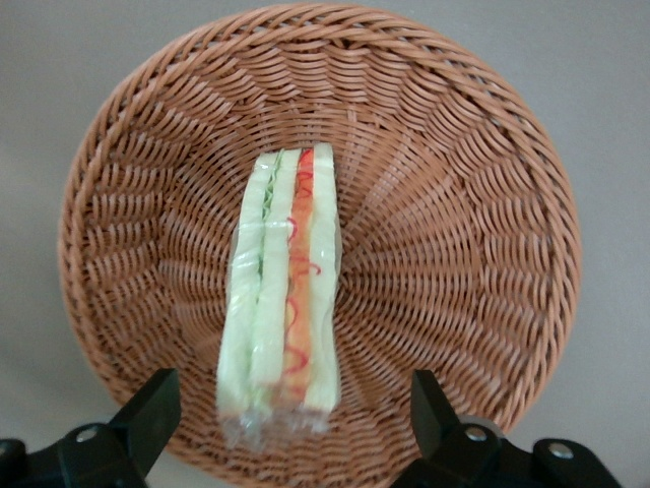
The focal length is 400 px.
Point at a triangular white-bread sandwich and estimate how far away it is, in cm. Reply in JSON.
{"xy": [281, 295], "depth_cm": 17.1}
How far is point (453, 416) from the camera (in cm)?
11.6
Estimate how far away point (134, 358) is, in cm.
25.6
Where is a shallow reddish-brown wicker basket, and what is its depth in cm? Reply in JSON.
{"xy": [477, 233], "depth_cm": 24.6}
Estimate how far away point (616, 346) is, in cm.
26.8
